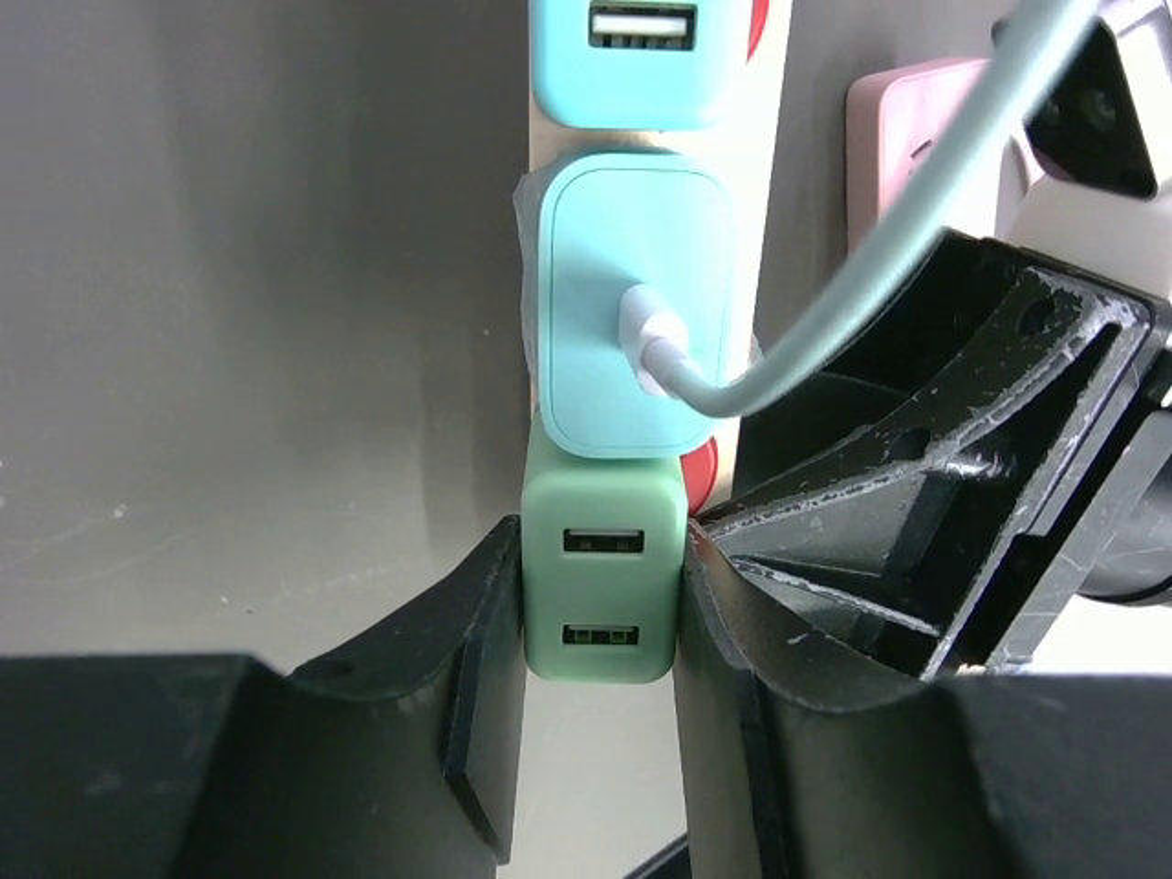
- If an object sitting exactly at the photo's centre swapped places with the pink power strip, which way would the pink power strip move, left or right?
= left
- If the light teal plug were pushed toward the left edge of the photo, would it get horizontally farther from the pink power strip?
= yes
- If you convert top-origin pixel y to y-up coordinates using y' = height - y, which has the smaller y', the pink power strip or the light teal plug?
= the light teal plug
